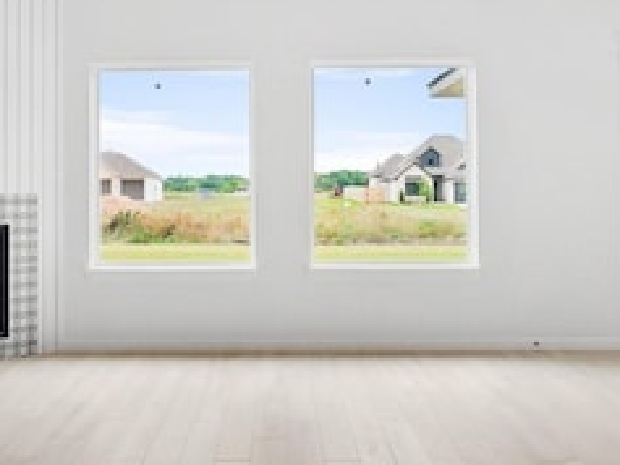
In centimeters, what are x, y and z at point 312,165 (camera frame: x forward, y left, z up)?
(609, -1, 50)

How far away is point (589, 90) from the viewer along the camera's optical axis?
6135mm

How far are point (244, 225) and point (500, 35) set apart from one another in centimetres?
234

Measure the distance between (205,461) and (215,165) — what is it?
9.99ft

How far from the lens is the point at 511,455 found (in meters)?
3.67

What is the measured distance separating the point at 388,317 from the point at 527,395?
4.91ft

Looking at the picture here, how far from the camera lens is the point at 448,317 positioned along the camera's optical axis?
20.1 ft

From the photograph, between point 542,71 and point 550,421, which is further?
point 542,71

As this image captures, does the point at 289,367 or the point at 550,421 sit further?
the point at 289,367

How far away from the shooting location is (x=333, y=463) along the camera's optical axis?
3.53 meters

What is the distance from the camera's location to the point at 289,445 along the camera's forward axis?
3.77m

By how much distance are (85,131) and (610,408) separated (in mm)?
3885

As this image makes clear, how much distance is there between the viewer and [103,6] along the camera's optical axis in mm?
5963

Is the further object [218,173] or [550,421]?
[218,173]

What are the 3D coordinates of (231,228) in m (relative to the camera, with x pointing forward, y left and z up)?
(6.19, 0.60, 0.04)

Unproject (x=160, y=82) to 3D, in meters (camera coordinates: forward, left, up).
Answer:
(6.13, 1.13, 1.13)

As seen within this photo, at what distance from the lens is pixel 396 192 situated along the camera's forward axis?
6277mm

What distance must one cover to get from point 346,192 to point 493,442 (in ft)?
8.96

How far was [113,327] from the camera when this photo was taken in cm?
600

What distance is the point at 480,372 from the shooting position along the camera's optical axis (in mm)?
5384

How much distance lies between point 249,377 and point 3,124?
2447 millimetres
